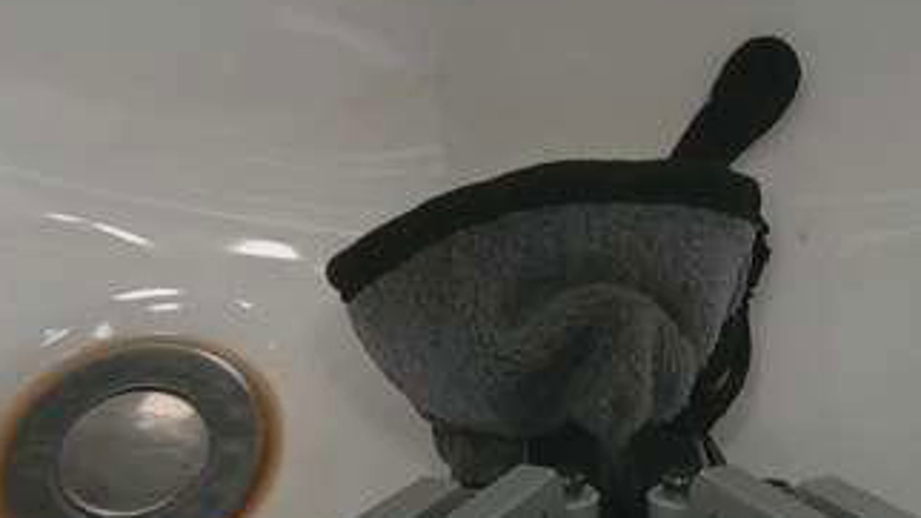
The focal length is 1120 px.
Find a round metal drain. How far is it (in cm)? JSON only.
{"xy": [138, 447], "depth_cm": 25.9}
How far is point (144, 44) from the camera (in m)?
0.268
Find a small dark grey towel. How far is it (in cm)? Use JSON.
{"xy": [556, 304], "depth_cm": 20.3}
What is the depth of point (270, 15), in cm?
25.8
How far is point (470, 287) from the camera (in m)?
0.210
